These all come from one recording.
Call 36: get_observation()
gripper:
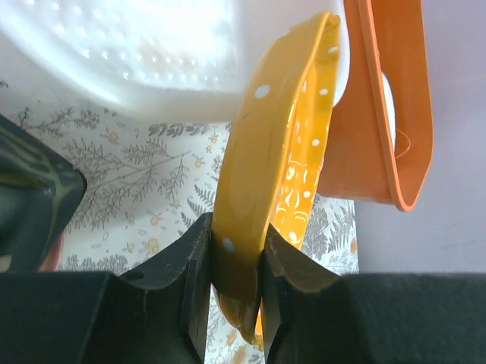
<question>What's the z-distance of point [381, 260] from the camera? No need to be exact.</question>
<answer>Looks like 0.76 m.</answer>
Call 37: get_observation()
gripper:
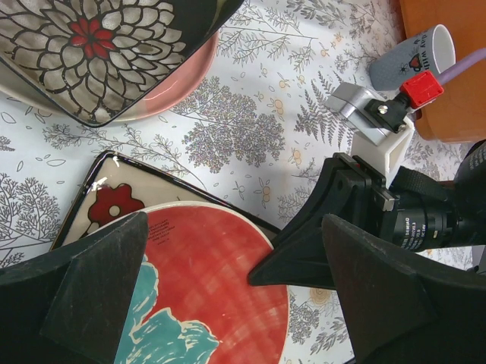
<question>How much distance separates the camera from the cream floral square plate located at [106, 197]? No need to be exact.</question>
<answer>That's 0.21 m.</answer>
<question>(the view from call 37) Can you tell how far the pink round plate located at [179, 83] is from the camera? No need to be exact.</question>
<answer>It's 0.25 m away.</answer>
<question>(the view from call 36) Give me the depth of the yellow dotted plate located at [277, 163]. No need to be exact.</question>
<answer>Roughly 0.10 m from the viewpoint.</answer>
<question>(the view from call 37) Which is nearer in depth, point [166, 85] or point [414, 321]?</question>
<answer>Point [414, 321] is closest.</answer>
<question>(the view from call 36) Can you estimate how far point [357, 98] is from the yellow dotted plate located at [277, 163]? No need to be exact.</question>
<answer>Close to 0.33 m.</answer>
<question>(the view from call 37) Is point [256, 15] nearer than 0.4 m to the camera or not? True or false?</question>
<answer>true</answer>
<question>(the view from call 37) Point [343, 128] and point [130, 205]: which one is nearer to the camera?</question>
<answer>I'd say point [130, 205].</answer>
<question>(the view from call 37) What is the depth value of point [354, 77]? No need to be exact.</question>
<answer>0.41 m.</answer>
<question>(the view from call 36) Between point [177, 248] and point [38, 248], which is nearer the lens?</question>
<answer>Point [177, 248] is the nearer one.</answer>
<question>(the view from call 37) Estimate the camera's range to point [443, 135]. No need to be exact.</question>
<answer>0.48 m, roughly.</answer>
